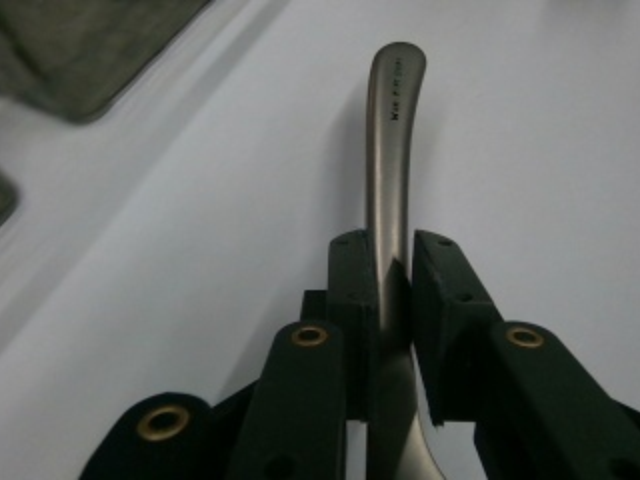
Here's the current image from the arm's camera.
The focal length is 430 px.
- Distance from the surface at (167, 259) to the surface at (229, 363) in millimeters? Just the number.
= 40
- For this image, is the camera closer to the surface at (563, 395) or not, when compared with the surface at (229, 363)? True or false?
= true
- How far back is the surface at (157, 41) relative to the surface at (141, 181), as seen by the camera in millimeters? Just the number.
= 25
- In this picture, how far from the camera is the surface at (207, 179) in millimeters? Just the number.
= 156
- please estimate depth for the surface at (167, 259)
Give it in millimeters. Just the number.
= 141
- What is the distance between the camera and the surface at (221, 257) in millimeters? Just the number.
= 141
